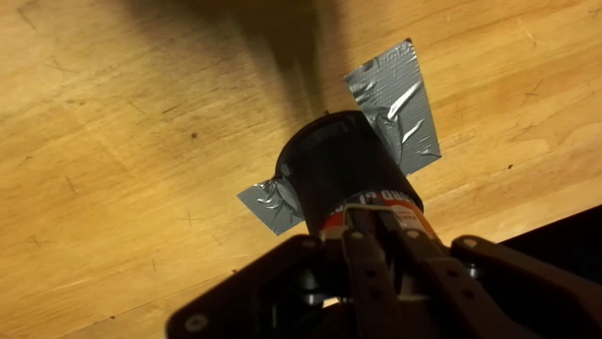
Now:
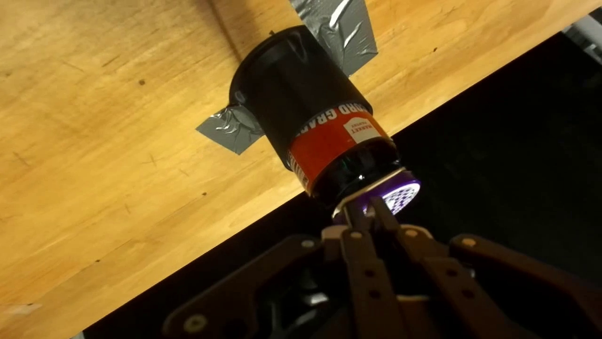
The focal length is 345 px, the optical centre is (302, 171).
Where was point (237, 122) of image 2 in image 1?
[279, 198]
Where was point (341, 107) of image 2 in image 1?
[384, 192]
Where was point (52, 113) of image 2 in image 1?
[108, 147]
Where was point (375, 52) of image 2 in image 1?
[438, 155]
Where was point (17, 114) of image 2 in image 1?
[79, 141]
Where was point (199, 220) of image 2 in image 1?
hidden
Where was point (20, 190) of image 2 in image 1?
[62, 216]
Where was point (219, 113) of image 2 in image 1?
[263, 183]
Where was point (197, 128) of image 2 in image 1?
[239, 194]
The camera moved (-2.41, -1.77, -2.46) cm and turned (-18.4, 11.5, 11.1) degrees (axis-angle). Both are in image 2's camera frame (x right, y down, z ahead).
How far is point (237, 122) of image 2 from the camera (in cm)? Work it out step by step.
In image 1: (279, 198)
Lens distortion: small
Corrected for the turn = (279, 198) rotated by (18.4, -11.5, -11.1) degrees = (201, 96)
Parallax in x = 201 - 237 = -36 px
Pixels from centre = 201 - 302 = -101 px
Depth = (focal length * move right - pixels from centre * move ahead) / parallax = (345 * (-2.41) - (-101) * (-2.46)) / (-36) = (-831.45 - 248.46) / (-36) = -1079.91 / (-36) = 30.0 cm
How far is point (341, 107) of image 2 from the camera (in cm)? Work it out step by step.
In image 1: (384, 192)
Lens distortion: small
Corrected for the turn = (384, 192) rotated by (18.4, -11.5, -11.1) degrees = (306, 70)
Parallax in y = 70 - 107 = -37 px
Pixels from centre = 70 - 171 = -101 px
Depth = (focal length * move down - pixels from centre * move ahead) / parallax = (345 * (-1.77) - (-101) * (-2.46)) / (-37) = (-610.65 - 248.46) / (-37) = -859.11 / (-37) = 23.2 cm
